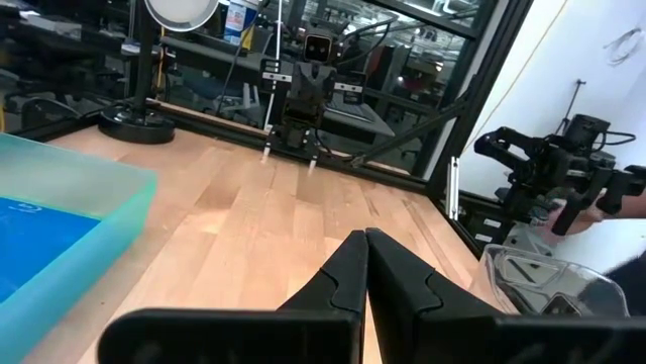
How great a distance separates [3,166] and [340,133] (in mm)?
889

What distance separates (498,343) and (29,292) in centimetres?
27.1

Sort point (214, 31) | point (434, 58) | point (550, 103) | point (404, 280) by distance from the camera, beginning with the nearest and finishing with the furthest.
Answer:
point (404, 280) → point (214, 31) → point (550, 103) → point (434, 58)

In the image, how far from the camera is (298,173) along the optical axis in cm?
71.3

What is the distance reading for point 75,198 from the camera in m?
0.36

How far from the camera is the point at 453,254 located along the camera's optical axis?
57.0cm

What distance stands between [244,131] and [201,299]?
0.54m

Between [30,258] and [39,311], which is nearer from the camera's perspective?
[39,311]

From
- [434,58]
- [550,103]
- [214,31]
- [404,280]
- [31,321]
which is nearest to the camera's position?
[404,280]

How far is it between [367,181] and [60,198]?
0.59 meters

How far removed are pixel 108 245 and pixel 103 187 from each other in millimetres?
97

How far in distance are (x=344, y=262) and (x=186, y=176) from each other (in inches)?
20.38

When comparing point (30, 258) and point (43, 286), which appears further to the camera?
point (30, 258)

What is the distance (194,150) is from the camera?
65.6 cm

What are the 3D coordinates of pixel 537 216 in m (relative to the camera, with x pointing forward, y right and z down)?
(0.850, 0.555, 0.082)

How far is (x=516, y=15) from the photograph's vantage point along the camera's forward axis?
2.170ft

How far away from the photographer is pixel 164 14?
494 millimetres

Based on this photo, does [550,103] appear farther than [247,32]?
Yes

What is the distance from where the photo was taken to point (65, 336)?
244 mm

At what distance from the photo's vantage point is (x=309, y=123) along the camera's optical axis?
2.425 feet

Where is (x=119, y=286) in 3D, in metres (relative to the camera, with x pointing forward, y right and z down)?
(0.300, -0.191, 0.094)

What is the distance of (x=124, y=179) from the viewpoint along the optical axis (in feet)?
1.20

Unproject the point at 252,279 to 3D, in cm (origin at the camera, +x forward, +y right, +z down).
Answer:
(36.3, -8.1, 10.4)
